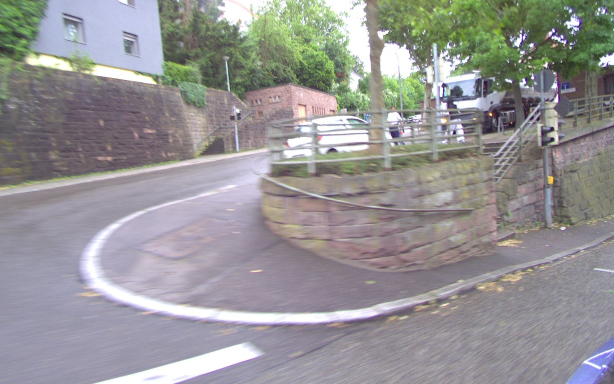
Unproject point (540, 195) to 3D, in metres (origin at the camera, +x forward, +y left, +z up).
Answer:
(10.73, -6.44, -0.08)

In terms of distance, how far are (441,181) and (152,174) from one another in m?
12.9

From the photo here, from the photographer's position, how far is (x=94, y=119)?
734 inches

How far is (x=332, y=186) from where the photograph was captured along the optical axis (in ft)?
18.3

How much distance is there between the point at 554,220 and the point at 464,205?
5476 millimetres

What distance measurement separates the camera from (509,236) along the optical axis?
28.8 ft

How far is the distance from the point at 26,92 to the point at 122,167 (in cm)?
532

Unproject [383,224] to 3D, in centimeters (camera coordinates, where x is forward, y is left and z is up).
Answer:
(569, -113, -45)

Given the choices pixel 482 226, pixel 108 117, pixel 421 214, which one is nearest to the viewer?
pixel 421 214

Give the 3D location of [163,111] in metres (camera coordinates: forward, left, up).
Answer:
(22.98, 8.97, 4.82)

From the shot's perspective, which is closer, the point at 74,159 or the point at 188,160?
the point at 74,159

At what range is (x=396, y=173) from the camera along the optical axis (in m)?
5.69

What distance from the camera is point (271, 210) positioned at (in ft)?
21.3

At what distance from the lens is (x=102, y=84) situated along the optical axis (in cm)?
1953

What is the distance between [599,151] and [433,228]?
11.4 metres

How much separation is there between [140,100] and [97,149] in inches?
174

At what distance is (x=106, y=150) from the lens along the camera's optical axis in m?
18.9

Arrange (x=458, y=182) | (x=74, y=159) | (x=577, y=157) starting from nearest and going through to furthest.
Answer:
(x=458, y=182), (x=577, y=157), (x=74, y=159)

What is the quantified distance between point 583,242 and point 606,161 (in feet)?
23.8

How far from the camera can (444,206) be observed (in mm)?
6358

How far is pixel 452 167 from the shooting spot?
6.57 metres

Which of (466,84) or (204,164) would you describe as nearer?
(204,164)

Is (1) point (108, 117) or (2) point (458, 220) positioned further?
(1) point (108, 117)
